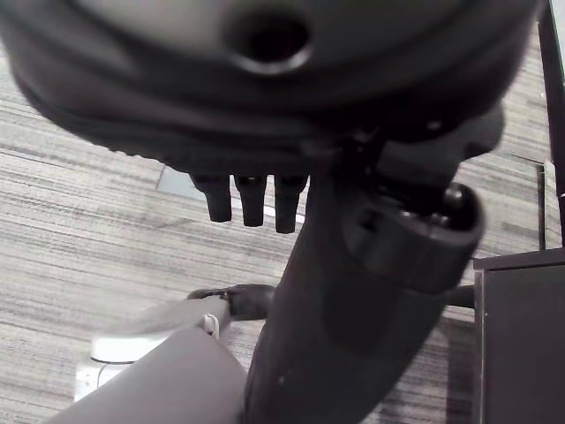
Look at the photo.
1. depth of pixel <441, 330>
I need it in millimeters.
around 593 millimeters
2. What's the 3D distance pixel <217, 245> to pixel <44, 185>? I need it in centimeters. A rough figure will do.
around 38 centimeters
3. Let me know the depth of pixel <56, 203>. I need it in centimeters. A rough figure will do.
around 54 centimeters
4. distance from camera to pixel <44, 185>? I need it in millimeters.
around 546 millimeters
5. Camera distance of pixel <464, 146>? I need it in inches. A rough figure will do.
around 2 inches
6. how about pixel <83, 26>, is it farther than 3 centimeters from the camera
yep
